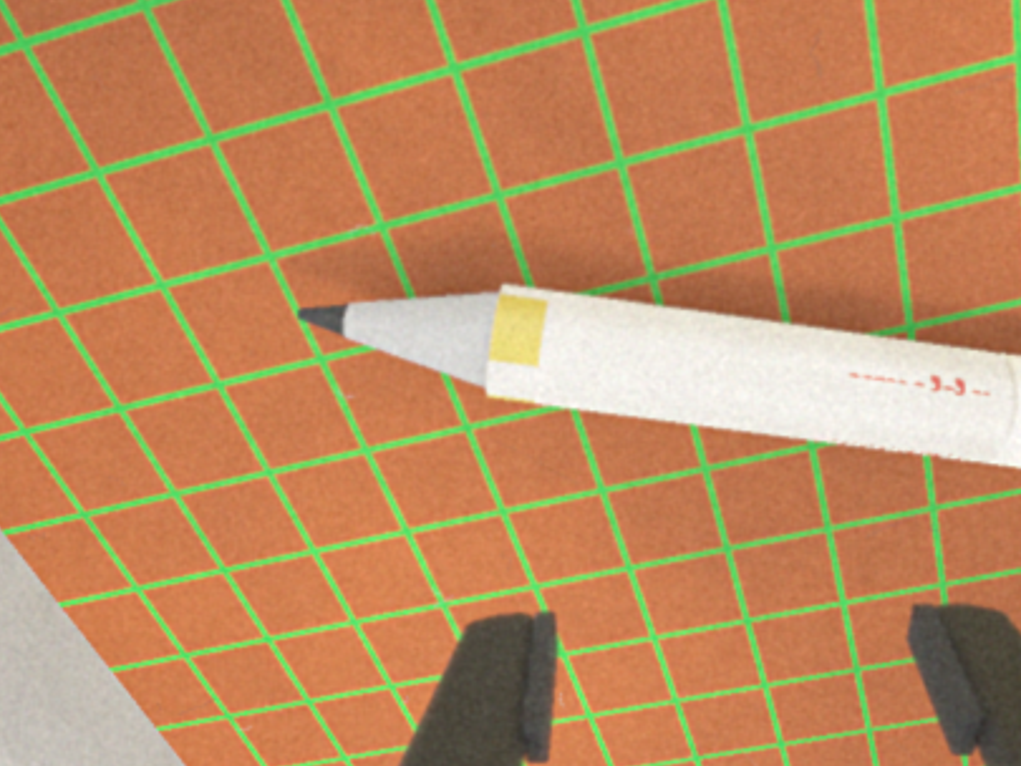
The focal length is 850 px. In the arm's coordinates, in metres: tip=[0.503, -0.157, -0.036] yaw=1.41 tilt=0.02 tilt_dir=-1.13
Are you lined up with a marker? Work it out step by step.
Marker: at (732, 371)
Spot straight below the gripper: (700, 391)
Offset right in the image ~ 0.006 m
Offset up in the image ~ 0.003 m
Image right, in the arm's axes = (cos(yaw), sin(yaw)) = (cos(1.41), sin(1.41)) = (0.160, 0.987)
Image up, in the arm's axes = (-sin(yaw), cos(yaw)) = (-0.987, 0.160)
Move = offset right * image right + offset up * image up = 0.006 * (0.160, 0.987) + 0.003 * (-0.987, 0.160) = (-0.002, 0.006) m
Target = tip + move = (0.503, -0.157) + (-0.002, 0.006) = (0.501, -0.151) m
Distance to move = sqrt((-0.002)**2 + 0.006**2) = 0.006 m
Lined up (within 0.02 m)? 0.006 < 0.02, so yes
